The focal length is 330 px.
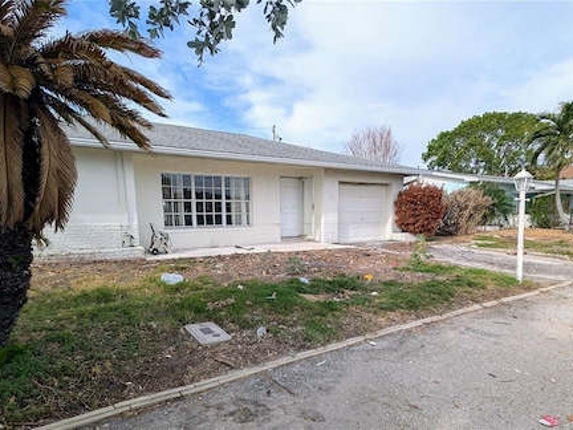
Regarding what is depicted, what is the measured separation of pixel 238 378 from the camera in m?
2.99

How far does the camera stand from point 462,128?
113ft

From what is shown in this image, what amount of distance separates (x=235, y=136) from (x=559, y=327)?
11.7 metres

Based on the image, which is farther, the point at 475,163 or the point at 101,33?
the point at 475,163

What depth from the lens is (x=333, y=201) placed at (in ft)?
39.5

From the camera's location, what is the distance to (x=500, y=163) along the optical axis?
3366 cm

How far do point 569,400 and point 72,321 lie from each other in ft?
16.4

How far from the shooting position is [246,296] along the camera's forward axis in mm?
5019

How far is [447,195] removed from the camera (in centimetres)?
1642

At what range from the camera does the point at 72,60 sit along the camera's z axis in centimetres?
253

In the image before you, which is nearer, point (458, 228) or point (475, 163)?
point (458, 228)

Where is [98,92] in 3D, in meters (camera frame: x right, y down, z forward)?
(-1.78, -1.16, 2.85)

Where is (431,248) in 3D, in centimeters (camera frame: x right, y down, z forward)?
(480, 116, 1199)

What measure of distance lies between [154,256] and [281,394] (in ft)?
21.4

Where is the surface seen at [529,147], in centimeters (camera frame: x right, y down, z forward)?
(1267, -357, 1950)

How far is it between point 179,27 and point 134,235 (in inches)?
287

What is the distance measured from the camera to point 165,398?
2.55m

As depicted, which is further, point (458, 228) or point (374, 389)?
point (458, 228)

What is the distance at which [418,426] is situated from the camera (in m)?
2.54

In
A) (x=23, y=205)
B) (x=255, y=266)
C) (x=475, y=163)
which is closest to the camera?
(x=23, y=205)

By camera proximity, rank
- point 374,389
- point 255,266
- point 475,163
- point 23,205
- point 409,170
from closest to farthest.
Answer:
point 23,205
point 374,389
point 255,266
point 409,170
point 475,163

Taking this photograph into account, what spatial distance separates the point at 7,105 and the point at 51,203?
33.3 inches

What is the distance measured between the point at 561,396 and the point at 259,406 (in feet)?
8.47
